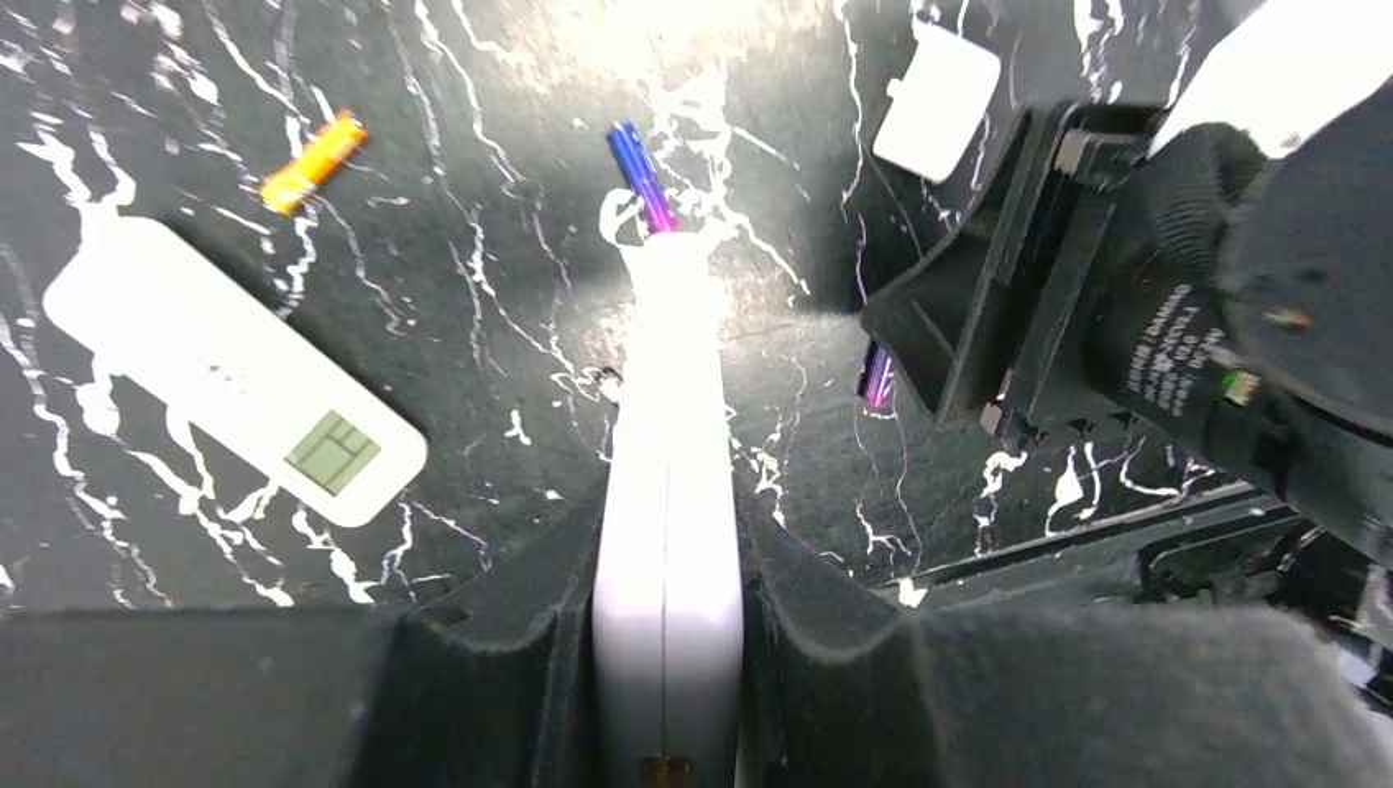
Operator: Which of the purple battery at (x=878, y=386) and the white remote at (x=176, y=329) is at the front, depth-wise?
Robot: It looks like the white remote is nearer.
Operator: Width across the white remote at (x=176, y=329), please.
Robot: Looks like 50 millimeters.
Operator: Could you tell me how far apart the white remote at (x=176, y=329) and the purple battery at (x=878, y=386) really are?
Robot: That's roughly 273 millimeters.
